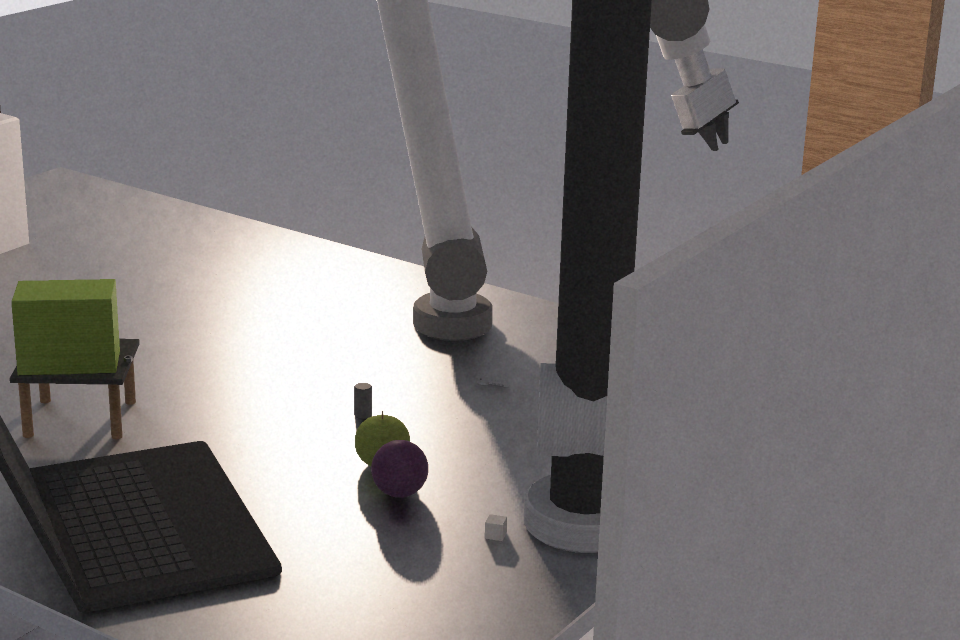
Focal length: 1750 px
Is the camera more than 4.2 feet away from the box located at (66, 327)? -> Yes.
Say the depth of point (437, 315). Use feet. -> 8.0
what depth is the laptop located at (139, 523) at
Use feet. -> 6.4
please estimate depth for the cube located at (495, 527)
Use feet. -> 6.4
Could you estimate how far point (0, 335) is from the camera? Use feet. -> 8.0
